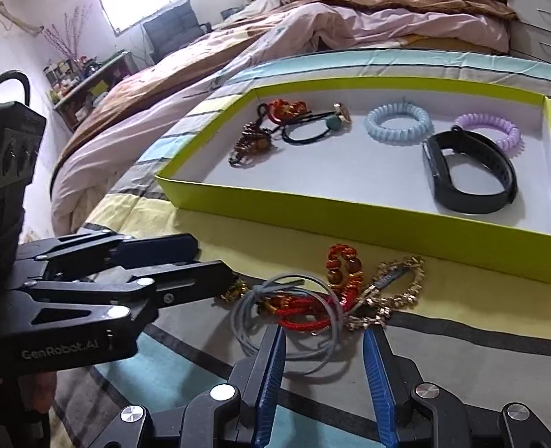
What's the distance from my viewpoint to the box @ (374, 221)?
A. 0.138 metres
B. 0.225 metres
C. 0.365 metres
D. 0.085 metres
A. 0.138 metres

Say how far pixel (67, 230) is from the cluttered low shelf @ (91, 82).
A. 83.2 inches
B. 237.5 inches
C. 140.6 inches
A. 83.2 inches

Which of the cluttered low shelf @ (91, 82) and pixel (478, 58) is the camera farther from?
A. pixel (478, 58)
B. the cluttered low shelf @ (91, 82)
B. the cluttered low shelf @ (91, 82)

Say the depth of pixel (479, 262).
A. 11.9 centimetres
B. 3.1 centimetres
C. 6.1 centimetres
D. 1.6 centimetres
A. 11.9 centimetres

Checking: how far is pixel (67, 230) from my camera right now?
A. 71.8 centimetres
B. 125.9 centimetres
A. 71.8 centimetres

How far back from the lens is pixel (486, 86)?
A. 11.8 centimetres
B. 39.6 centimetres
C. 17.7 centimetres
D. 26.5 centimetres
C. 17.7 centimetres

